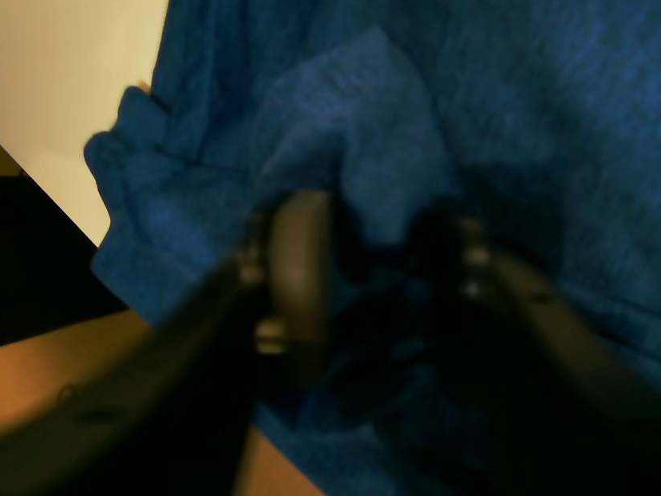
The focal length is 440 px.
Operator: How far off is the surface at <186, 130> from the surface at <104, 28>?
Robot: About 3.8 in
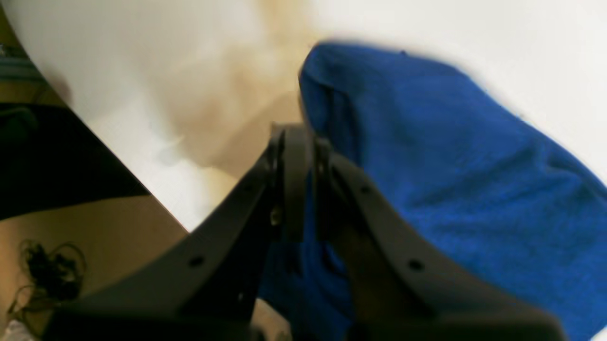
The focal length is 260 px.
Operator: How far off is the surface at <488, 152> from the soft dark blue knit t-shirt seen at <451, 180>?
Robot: About 1.1 in
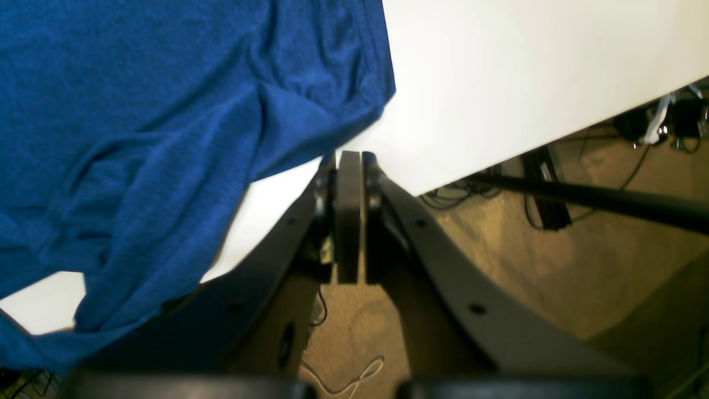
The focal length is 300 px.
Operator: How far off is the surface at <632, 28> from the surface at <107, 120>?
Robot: About 17.1 in
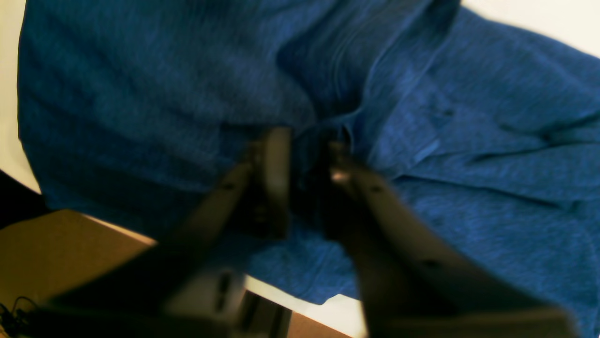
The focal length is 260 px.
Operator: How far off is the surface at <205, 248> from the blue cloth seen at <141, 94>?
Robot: About 4.5 in
